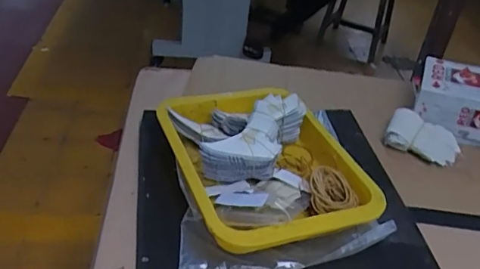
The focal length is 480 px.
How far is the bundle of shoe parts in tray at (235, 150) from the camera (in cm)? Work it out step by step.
Opposite edges: (174, 126), (306, 110)
Real size ≈ 16.1 cm
Size in the image = √((306 − 174)² + (126 − 110)²) = 133 px
Distance from the camera = focal length × real size ÷ size in the image = 480 × 16.1 ÷ 133 = 58.1 cm
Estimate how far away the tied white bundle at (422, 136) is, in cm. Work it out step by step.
Opposite edges: (388, 123), (459, 153)
Real size ≈ 10.9 cm
Size in the image = √((459 − 388)² + (153 − 123)²) = 77 px
Distance from the camera = focal length × real size ÷ size in the image = 480 × 10.9 ÷ 77 = 67.9 cm
